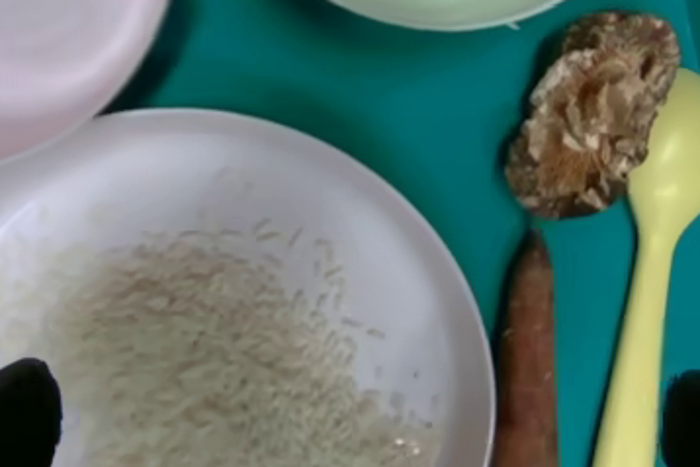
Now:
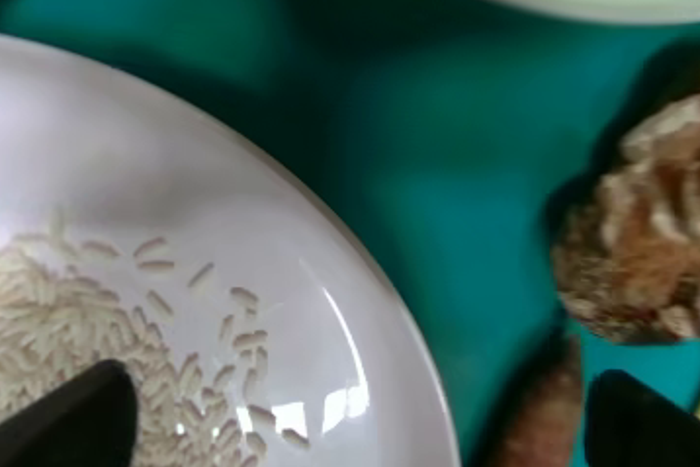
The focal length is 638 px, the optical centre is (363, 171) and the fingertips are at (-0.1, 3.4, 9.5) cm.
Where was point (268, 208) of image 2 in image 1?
[332, 182]
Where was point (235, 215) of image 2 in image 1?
[312, 192]
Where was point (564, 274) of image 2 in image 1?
[514, 183]
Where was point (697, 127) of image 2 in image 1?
[569, 78]
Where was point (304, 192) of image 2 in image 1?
[356, 166]
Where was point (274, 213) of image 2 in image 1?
[336, 185]
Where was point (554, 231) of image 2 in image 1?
[503, 158]
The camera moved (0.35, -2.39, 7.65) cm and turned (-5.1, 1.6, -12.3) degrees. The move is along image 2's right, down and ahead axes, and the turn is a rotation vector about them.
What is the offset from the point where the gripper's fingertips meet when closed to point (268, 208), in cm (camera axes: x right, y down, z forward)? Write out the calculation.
Same point in image 1: (332, 182)
Lens distortion: small
Without the rotation = (332, 182) rotated by (5.1, -1.6, 12.3) degrees = (319, 117)
Shift in y = 117 - 208 = -91 px
Pixels from centre = 117 - 171 = -54 px
Depth = (focal length · move down - pixels from centre · move ahead) / shift = (638 · (-2.39) - (-54) · 7.65) / (-91) = (-1524.82 - (-413.1)) / (-91) = -1111.72 / (-91) = 12.2 cm
Right of the camera = (x - centre x) · depth / focal length = (268 - 363) · 12.2 / 638 = -1.8 cm
Down from the camera = (y - centre y) · depth / focal length = (208 - 171) · 12.2 / 638 = 0.7 cm
From the fingertips = (right, down, depth) - fingertips = (-1.8, 0.7, 12.2) - (-0.1, 3.4, 9.5) = (-1.7, -2.7, 2.7) cm
Would the fingertips close on that exact spot? no
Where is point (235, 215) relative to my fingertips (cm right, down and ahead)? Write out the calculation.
Same point in image 1: (312, 192)
Lens distortion: small
Without the rotation = (312, 192) rotated by (5.1, -1.6, 12.3) degrees = (297, 122)
Shift in y = 122 - 215 = -93 px
Pixels from centre = 122 - 171 = -49 px
Depth = (focal length · move down - pixels from centre · move ahead) / shift = (638 · (-2.39) - (-49) · 7.65) / (-93) = (-1524.82 - (-374.85)) / (-93) = -1149.97 / (-93) = 12.4 cm
Right of the camera = (x - centre x) · depth / focal length = (235 - 363) · 12.4 / 638 = -2.5 cm
Down from the camera = (y - centre y) · depth / focal length = (215 - 171) · 12.4 / 638 = 0.9 cm
From the fingertips = (right, down, depth) - fingertips = (-2.5, 0.9, 12.4) - (-0.1, 3.4, 9.5) = (-2.4, -2.5, 2.9) cm
Would the fingertips close on that exact spot? no
